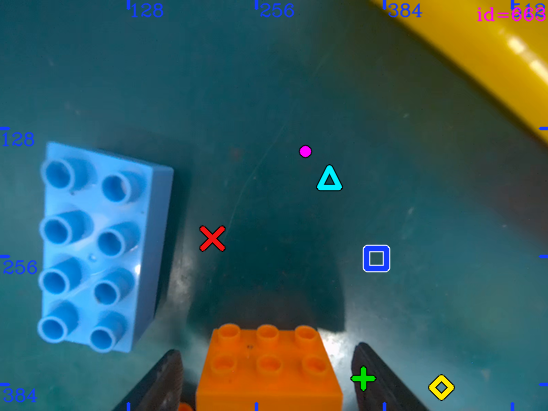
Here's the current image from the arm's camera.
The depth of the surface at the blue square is 4.0 inches.
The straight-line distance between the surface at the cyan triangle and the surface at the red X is 2.1 inches.
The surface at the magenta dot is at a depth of 3.6 inches.
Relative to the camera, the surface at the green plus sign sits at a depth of 3.1 inches.
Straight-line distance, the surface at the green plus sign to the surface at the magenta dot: 3.1 inches.
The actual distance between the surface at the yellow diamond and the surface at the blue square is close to 2.9 inches.
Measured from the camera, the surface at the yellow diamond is 4.4 inches away.
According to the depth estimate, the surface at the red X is 3.7 inches from the camera.
